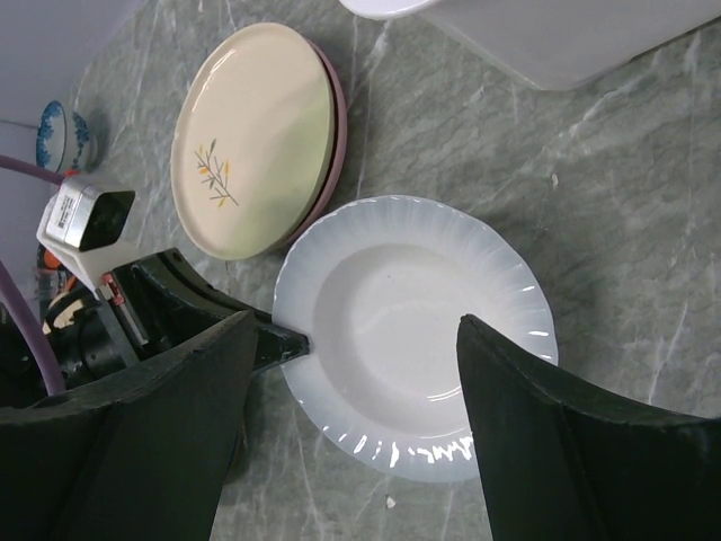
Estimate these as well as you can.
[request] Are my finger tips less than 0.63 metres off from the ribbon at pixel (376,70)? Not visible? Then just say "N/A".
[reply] N/A
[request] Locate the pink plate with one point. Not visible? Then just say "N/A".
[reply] (341,134)
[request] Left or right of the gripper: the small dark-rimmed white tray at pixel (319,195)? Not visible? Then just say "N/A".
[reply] N/A
